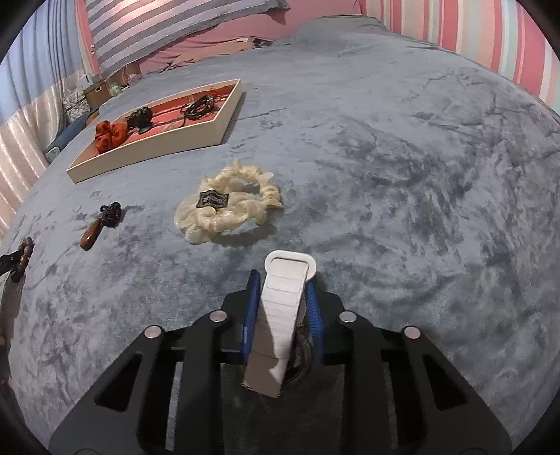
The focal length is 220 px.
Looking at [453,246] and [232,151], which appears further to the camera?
[232,151]

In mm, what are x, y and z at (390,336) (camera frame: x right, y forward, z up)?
(43, 68, -44)

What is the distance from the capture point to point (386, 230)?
0.156 meters

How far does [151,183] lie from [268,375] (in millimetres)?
227

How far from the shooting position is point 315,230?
0.533ft

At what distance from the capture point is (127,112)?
0.396 meters

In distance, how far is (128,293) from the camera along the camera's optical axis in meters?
0.134

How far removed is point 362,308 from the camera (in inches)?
4.75

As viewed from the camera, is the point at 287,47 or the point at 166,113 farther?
the point at 287,47

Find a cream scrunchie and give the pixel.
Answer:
[228, 207]

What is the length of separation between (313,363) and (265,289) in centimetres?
5.3

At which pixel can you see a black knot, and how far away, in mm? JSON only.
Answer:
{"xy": [100, 226], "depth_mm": 175}

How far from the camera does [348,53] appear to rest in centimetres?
55.7

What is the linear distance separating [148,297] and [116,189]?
0.579ft

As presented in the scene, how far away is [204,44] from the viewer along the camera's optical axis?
4.055ft

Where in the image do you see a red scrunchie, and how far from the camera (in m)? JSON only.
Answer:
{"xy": [110, 135], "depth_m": 0.305}

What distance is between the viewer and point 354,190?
0.183 meters

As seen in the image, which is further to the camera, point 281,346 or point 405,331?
point 281,346

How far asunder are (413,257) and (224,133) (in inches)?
10.58

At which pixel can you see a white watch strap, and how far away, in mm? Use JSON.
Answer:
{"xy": [285, 305], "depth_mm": 102}

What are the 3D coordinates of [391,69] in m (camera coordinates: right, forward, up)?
(0.256, 0.351, 0.351)
